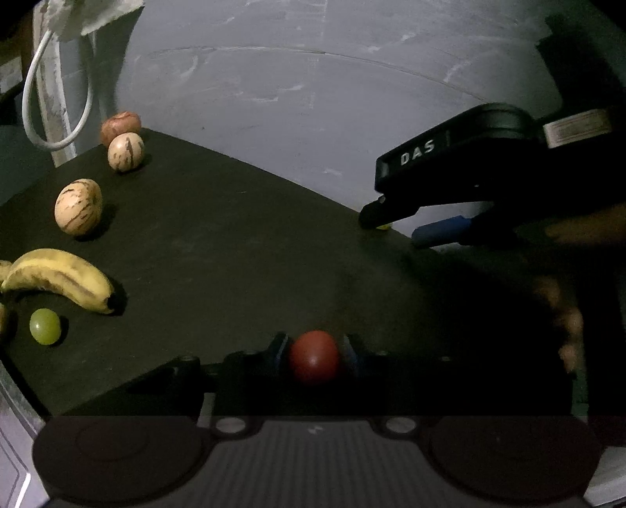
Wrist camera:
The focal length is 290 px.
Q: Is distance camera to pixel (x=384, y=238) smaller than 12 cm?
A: No
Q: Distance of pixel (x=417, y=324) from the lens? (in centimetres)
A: I'd say 20 cm.
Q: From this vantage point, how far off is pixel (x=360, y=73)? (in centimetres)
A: 20 cm from the camera.
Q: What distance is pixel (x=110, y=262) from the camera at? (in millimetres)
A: It's roughly 201 mm from the lens.
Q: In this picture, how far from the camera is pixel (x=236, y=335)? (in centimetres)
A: Close to 18 cm.
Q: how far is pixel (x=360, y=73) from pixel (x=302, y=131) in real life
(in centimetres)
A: It comes to 9 cm.
